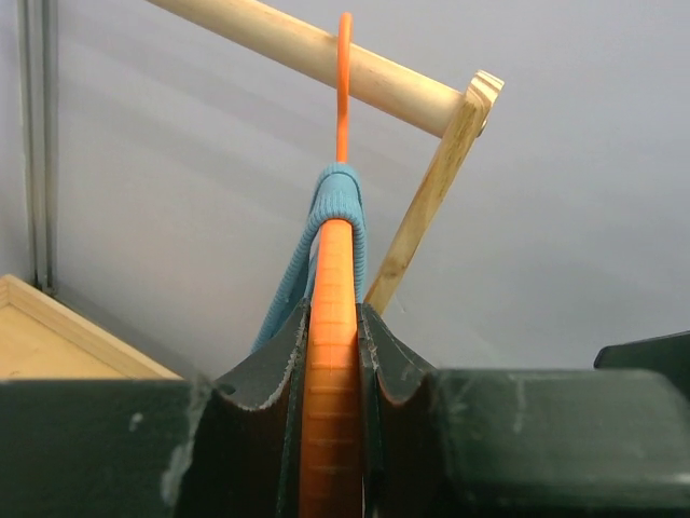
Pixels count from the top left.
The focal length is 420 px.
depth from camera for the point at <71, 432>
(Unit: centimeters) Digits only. 3.2
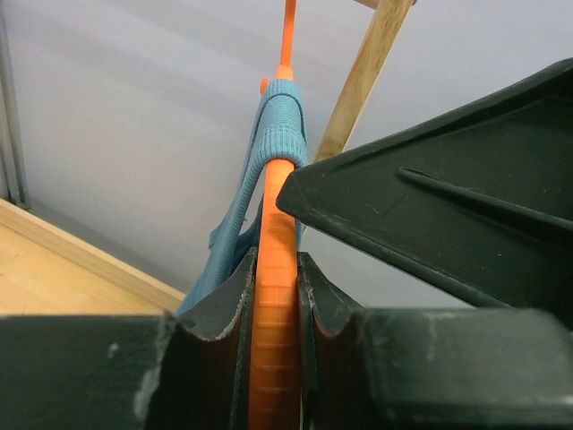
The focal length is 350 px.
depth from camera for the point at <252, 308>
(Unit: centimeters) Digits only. 10.5
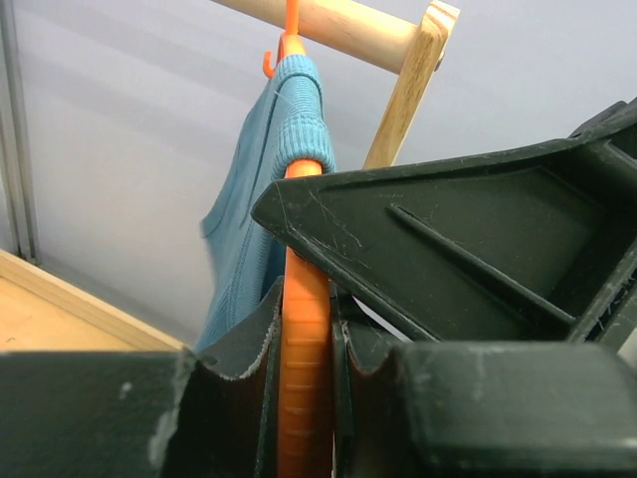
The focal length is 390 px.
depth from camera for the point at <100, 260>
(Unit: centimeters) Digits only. 72.1
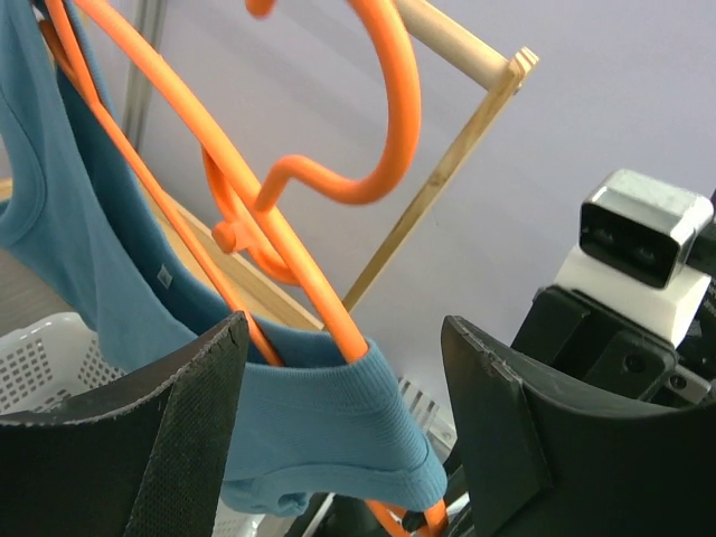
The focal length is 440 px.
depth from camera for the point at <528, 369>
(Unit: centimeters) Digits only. 9.7
